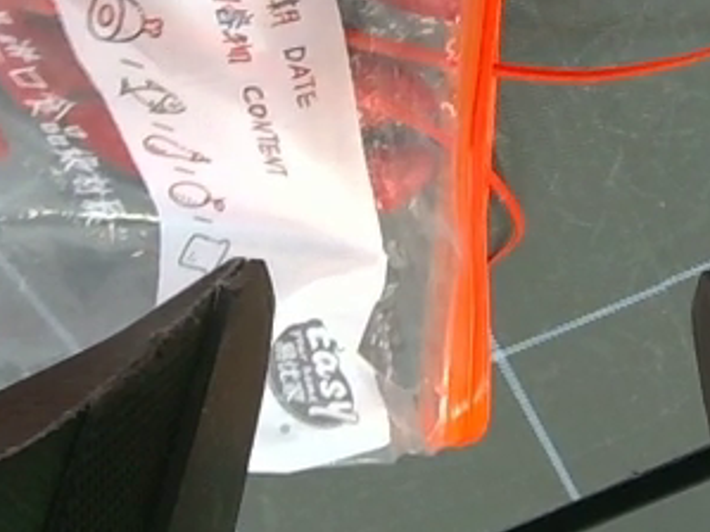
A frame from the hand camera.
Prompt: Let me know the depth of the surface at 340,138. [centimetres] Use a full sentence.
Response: In camera coordinates, the surface at 340,138 has a depth of 19.8cm.

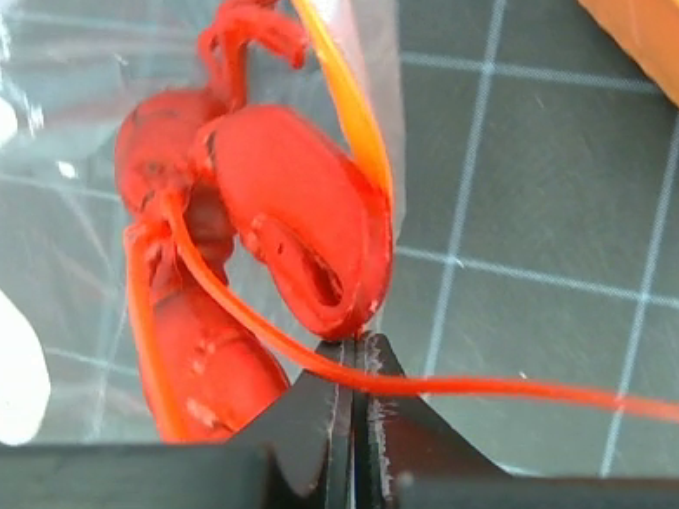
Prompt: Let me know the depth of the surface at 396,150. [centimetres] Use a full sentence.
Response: In camera coordinates, the surface at 396,150 has a depth of 39.1cm.

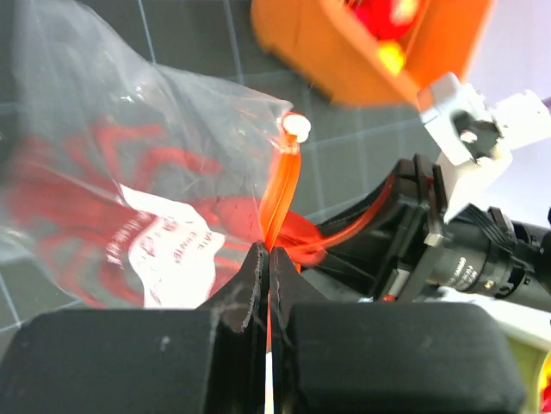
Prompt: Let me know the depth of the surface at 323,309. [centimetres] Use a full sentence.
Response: In camera coordinates, the surface at 323,309 has a depth of 3.8cm.

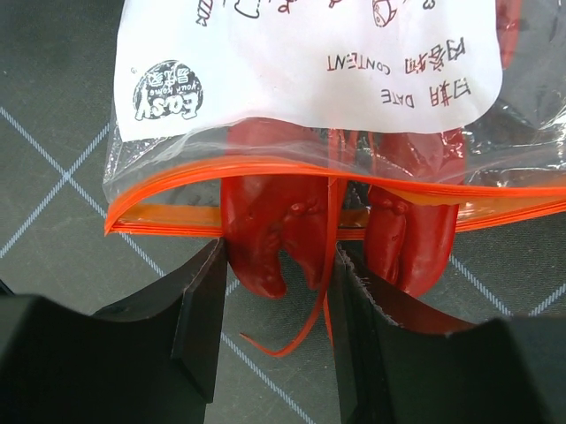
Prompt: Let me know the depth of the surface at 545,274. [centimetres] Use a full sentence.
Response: In camera coordinates, the surface at 545,274 has a depth of 15.8cm.

